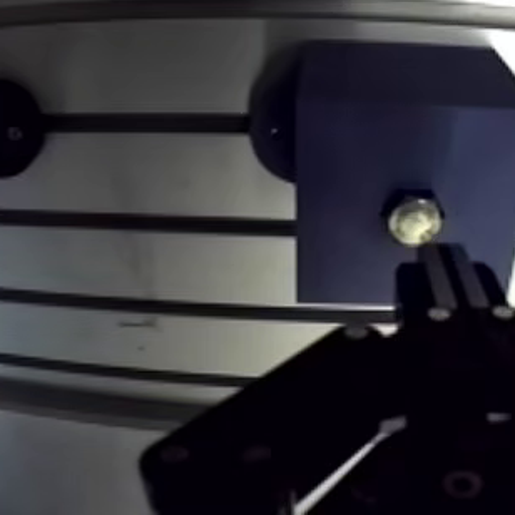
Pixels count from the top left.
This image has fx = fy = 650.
Grasp planning: width of the small shiny bolt at (415,221)?
1.7 centimetres
